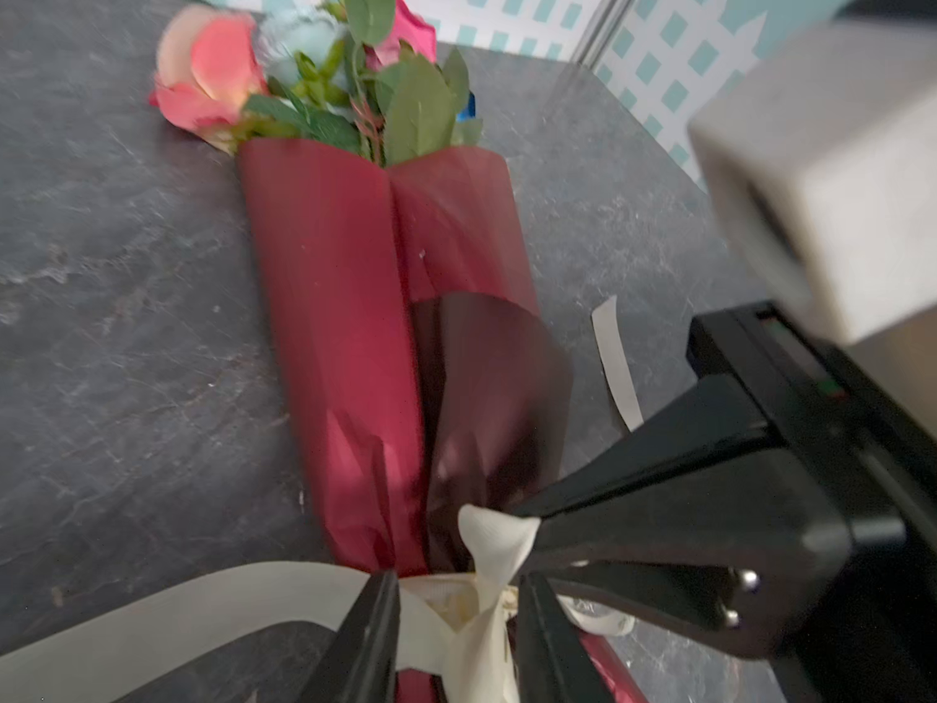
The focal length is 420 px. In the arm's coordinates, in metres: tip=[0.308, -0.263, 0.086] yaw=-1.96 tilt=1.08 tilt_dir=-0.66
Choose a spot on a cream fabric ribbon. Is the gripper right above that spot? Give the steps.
Cream fabric ribbon: pixel (17, 698)
Where the gripper would land: (453, 599)
Gap right in the picture ≈ -0.089 m
Gap up in the picture ≈ -0.018 m
Picture right, in the arm's axes = (cos(yaw), sin(yaw)) = (cos(-1.96), sin(-1.96)) = (-0.379, -0.925)
Picture up, in the arm's axes = (-sin(yaw), cos(yaw)) = (0.925, -0.379)
Move = gap right * picture right + gap up * picture up = -0.089 * (-0.379, -0.925) + (-0.018) * (0.925, -0.379) = (0.017, 0.089) m
New position = tip + move = (0.308, -0.263) + (0.017, 0.089) = (0.325, -0.174) m
Distance to move = sqrt(0.017^2 + 0.089^2) = 0.091 m
Lined up (within 0.02 m)? 0.091 >= 0.02, so no
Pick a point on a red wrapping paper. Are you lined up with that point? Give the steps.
Red wrapping paper: pixel (418, 354)
Where the gripper would land: (453, 599)
Gap right in the picture ≈ 0.003 m
Gap up in the picture ≈ 0.082 m
Picture right, in the arm's axes = (cos(yaw), sin(yaw)) = (cos(-1.96), sin(-1.96)) = (-0.379, -0.925)
Picture up, in the arm's axes = (-sin(yaw), cos(yaw)) = (0.925, -0.379)
Move = gap right * picture right + gap up * picture up = 0.003 * (-0.379, -0.925) + 0.082 * (0.925, -0.379) = (0.075, -0.034) m
New position = tip + move = (0.308, -0.263) + (0.075, -0.034) = (0.383, -0.297) m
Distance to move = sqrt(0.075^2 + (-0.034)^2) = 0.082 m
Lined up (within 0.02 m)? 0.082 >= 0.02, so no
